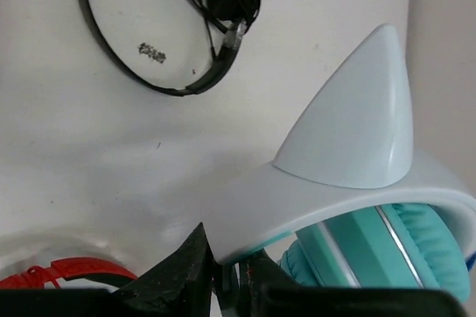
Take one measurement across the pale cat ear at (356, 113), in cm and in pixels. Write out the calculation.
Physical size: about 3.5 cm
Endpoints: (322, 87), (411, 154)
Apparent size = sqrt((411 - 322)^2 + (154 - 87)^2) = 111 px
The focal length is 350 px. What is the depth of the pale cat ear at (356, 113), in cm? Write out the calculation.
Depth = focal length * physical size / apparent size = 350 * 3.5 / 111 = 11.0 cm
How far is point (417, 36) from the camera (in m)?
0.662
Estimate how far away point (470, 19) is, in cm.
59.6
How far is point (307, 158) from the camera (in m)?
0.115
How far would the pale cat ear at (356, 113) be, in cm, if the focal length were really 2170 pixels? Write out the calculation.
Depth = focal length * physical size / apparent size = 2170 * 3.5 / 111 = 68.4 cm
